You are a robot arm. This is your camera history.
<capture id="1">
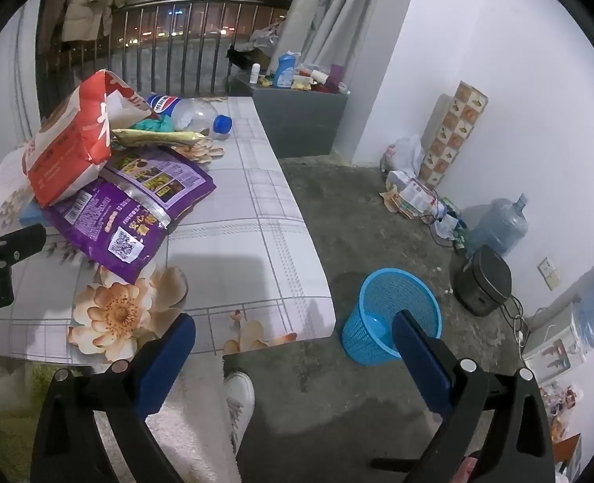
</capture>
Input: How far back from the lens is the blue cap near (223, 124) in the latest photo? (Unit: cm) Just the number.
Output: 34
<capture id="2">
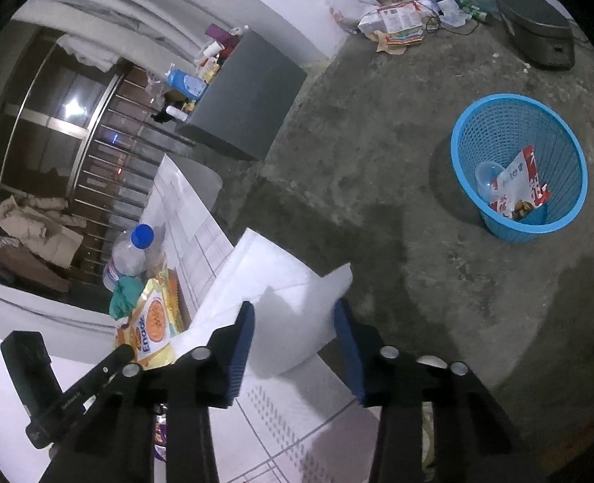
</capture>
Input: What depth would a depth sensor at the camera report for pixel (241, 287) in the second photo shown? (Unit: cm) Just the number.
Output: 15
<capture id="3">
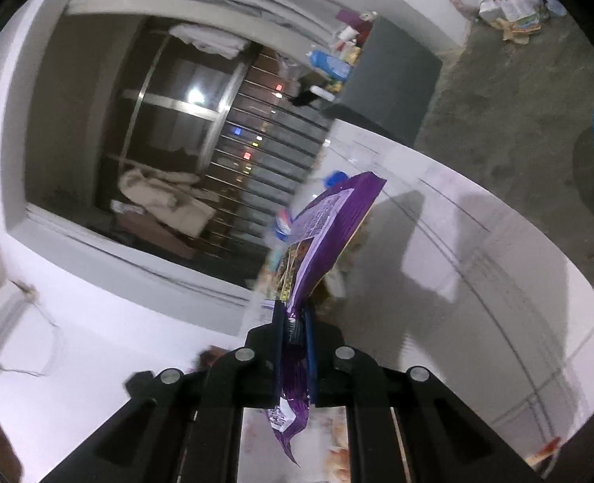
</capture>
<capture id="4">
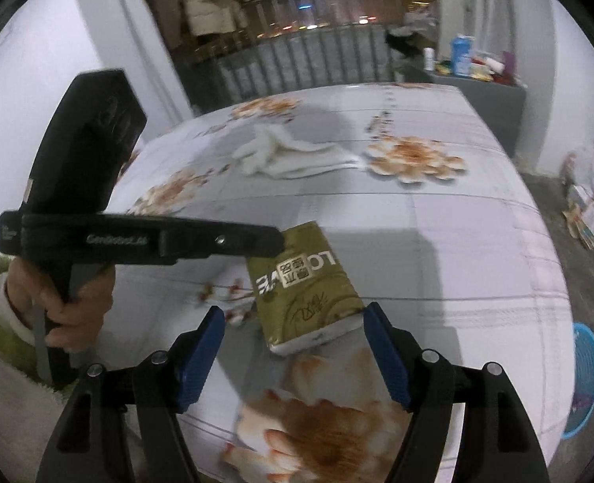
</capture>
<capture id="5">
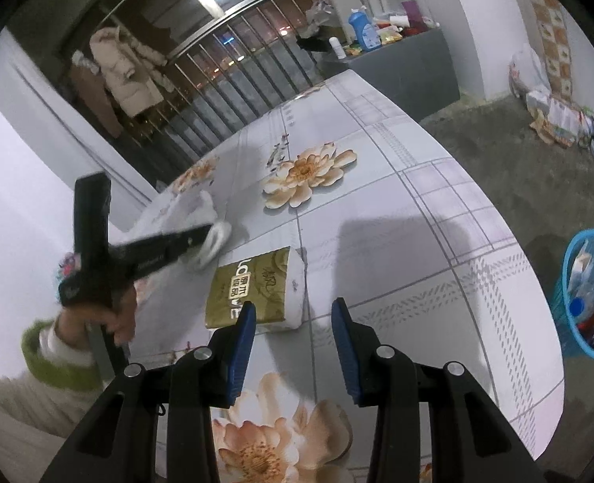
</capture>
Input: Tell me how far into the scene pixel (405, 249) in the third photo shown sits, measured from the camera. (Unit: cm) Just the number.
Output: 20
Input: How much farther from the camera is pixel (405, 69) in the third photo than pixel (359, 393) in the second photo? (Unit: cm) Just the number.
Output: 76
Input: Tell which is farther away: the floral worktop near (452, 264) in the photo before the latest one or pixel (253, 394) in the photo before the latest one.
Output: floral worktop near (452, 264) in the photo before the latest one
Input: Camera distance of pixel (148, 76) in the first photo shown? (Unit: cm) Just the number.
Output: 163
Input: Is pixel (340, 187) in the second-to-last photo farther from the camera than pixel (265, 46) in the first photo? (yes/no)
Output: No
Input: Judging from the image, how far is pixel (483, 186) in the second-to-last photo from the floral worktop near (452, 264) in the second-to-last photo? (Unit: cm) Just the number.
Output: 11
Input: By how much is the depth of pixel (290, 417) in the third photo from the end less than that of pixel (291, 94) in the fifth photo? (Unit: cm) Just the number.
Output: 200
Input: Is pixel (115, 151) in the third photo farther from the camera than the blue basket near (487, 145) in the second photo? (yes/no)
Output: Yes
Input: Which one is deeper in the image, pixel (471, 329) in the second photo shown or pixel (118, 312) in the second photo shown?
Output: pixel (471, 329) in the second photo shown
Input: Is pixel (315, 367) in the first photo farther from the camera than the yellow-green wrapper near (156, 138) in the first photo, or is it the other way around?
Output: pixel (315, 367) in the first photo
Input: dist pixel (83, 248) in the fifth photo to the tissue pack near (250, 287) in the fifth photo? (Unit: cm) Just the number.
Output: 14
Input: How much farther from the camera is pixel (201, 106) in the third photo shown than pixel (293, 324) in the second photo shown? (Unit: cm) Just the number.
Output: 201
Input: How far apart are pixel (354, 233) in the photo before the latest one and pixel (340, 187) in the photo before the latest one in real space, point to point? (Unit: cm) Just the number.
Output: 6
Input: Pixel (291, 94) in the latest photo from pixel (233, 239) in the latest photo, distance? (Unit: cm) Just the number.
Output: 235
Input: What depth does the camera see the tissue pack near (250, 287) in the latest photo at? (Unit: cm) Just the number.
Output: 16
